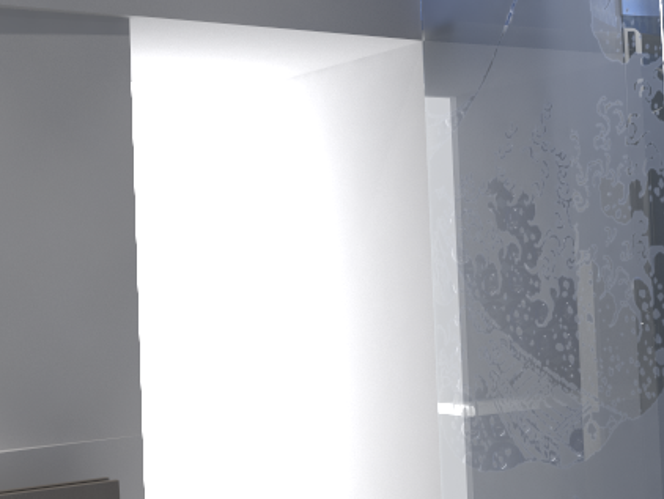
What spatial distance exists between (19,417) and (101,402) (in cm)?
22

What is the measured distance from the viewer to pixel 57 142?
361 centimetres

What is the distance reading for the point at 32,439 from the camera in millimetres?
3550

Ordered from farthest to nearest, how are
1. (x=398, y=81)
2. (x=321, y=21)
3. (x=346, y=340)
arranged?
(x=346, y=340), (x=398, y=81), (x=321, y=21)

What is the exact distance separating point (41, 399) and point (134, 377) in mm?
254

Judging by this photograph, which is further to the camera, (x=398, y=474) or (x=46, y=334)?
(x=398, y=474)

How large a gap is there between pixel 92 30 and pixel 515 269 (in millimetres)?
1308

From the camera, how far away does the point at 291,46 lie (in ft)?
14.0

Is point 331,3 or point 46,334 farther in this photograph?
point 331,3

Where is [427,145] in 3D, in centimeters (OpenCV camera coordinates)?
(29, -31, 419)

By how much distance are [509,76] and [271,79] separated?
51.6 inches

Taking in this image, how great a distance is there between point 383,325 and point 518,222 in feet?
2.57

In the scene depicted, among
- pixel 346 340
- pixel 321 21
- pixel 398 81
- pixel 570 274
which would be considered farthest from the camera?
pixel 346 340

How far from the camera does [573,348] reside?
12.0ft

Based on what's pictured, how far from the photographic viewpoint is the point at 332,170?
4.70 metres

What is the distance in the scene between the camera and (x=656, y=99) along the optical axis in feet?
11.1

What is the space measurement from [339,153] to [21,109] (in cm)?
136

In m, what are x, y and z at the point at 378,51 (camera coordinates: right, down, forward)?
(0.15, -0.63, 4.41)

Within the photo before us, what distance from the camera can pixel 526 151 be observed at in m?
3.80

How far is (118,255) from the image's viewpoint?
3.69 meters

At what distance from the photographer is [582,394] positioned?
363 centimetres

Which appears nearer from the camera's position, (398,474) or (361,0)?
(361,0)

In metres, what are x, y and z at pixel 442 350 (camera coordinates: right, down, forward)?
(0.33, 0.30, 4.15)
